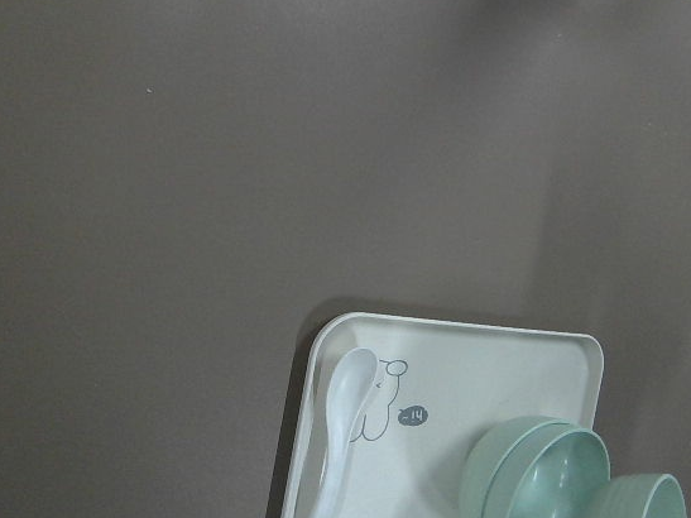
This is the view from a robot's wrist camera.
How far away from the viewer does point (600, 212) sit?
54.1cm.
Find the depth of point (29, 476).
Looks like 33.7cm.
Camera-wise, point (190, 268) or point (627, 226), which is closer?
Point (190, 268) sits closer.
What's the camera depth reading for point (135, 126)?
Depth: 34.1cm.
Is the distance from the camera to point (118, 65) greater than the distance to point (531, 205)? Answer yes or no.
No.
I'm wondering how far point (600, 212) is from point (190, 268).
37.9cm
